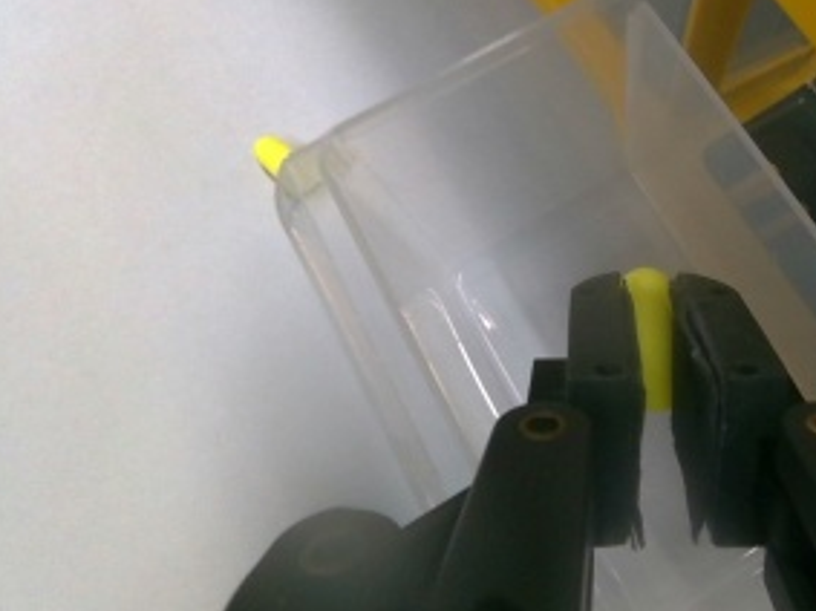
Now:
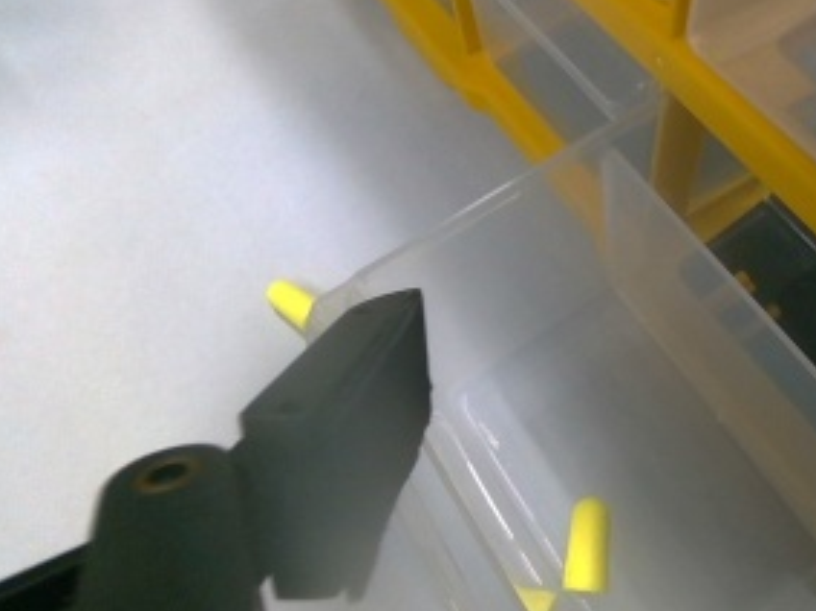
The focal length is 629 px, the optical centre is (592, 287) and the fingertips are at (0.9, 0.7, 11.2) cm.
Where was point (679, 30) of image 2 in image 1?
out of view
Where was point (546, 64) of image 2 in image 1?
out of view
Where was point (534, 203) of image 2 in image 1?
[545, 61]
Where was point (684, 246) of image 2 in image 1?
[715, 125]
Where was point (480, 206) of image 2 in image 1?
[482, 57]
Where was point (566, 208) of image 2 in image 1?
[582, 72]
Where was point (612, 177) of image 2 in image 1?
[639, 37]
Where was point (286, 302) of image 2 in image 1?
[272, 159]
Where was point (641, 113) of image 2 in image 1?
out of view
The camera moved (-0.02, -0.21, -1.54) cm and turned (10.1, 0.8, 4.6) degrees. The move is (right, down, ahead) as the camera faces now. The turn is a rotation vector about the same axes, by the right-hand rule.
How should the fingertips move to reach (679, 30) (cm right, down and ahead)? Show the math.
Same point in image 1: out of view, so can't triangulate
Depth ≈ 13.2 cm
Right of the camera = (x − centre x) × depth ÷ focal length = (679 − 592) × 13.2 ÷ 629 = 1.8 cm
Down from the camera = (y − centre y) × depth ÷ focal length = (30 − 287) × 13.2 ÷ 629 = -5.4 cm
Offset = (right, down, depth) − fingertips = (1.8, -5.4, 13.2) − (0.9, 0.7, 11.2) = (0.9, -6.1, 2.0) cm
Would closing now pinch that exact spot? no
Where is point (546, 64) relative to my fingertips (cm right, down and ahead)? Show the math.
Same point in image 1: out of view, so can't triangulate
Depth ≈ 21.8 cm
Right of the camera = (x − centre x) × depth ÷ focal length = (546 − 592) × 21.8 ÷ 629 = -1.6 cm
Down from the camera = (y − centre y) × depth ÷ focal length = (64 − 287) × 21.8 ÷ 629 = -7.7 cm
Offset = (right, down, depth) − fingertips = (-1.6, -7.7, 21.8) − (0.9, 0.7, 11.2) = (-2.5, -8.4, 10.6) cm
Would closing now pinch that exact spot? no
